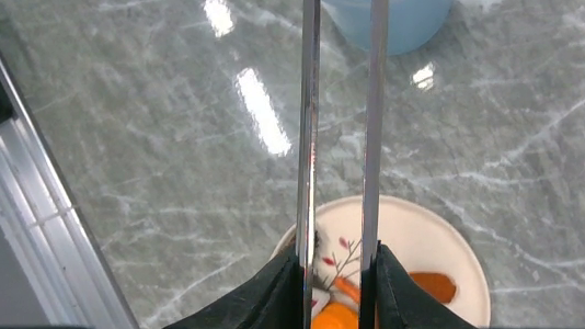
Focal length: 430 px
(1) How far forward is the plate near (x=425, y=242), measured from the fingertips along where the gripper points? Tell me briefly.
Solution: About 5.3 in.
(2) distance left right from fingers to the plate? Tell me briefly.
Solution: Roughly 2.7 in right for the plate.
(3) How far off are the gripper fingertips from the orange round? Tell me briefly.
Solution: Looks like 9.6 in.
